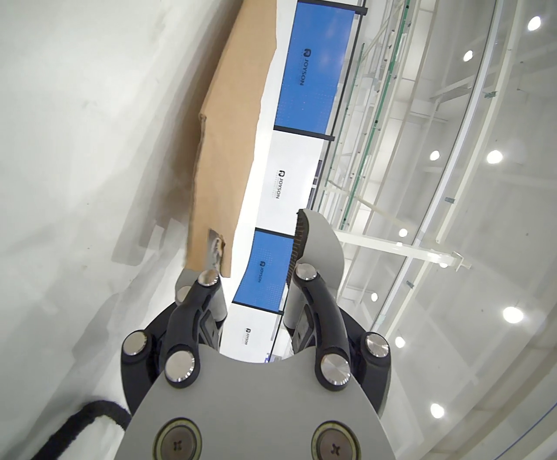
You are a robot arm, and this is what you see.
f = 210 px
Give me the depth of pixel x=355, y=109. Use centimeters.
~388cm.

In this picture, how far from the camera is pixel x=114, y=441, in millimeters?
~99mm.

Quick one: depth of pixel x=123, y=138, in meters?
~0.08m.

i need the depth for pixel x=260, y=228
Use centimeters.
~326cm.

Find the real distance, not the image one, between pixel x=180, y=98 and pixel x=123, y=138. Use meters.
~0.04m.

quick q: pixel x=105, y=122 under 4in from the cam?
Yep.

